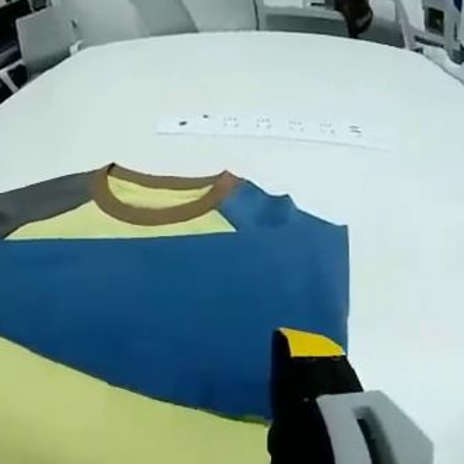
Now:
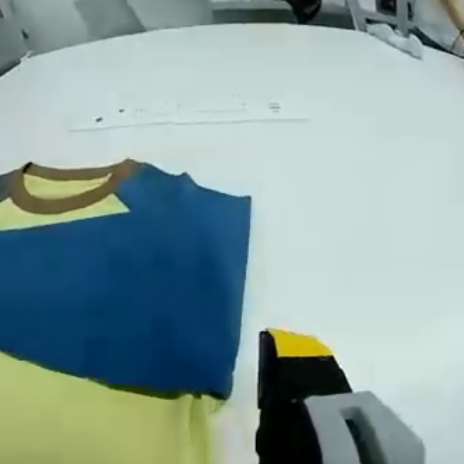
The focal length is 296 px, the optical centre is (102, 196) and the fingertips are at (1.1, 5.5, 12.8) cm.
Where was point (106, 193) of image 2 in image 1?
[208, 208]
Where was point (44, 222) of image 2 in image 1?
[136, 234]
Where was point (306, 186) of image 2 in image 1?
[391, 219]
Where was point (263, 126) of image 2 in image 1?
[346, 150]
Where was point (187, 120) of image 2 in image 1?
[273, 136]
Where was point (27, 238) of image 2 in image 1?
[113, 248]
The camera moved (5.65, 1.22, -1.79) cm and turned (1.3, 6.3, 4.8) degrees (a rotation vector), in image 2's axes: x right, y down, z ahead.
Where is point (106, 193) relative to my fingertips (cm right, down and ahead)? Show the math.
Match in image 1: (208, 208)
Lens distortion: small
Corrected for the turn = (208, 208) rotated by (-1.3, -6.3, -4.8) degrees = (174, 207)
Shift in x = 174 - 106 = 68 px
Pixels from centre = 174 - 102 = 72 px
Depth = (focal length * move right - pixels from centre * move ahead) / shift = (296 * 5.65 - 72 * (-1.79)) / 68 = (1672.4 - (-128.88)) / 68 = 1801.28 / 68 = 26.5 cm
Right of the camera = (x - centre x) * depth / focal length = (106 - 102) * 26.5 / 296 = 0.4 cm
Down from the camera = (y - centre y) * depth / focal length = (193 - 196) * 26.5 / 296 = -0.3 cm
Offset = (right, down, depth) - fingertips = (0.4, -0.3, 26.5) - (1.1, 5.5, 12.8) = (-0.7, -5.8, 13.7) cm
Between the fingers? no
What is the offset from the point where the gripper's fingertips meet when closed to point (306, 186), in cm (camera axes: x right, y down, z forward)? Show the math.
Match in image 1: (391, 219)
Lens distortion: too large to triangulate
Depth: about 20.5 cm
Right of the camera: about 17.1 cm
Down from the camera: about -0.9 cm
Offset = (right, down, depth) - fingertips = (17.1, -0.9, 20.5) - (1.1, 5.5, 12.8) = (16.0, -6.4, 7.7) cm
Between the fingers? no
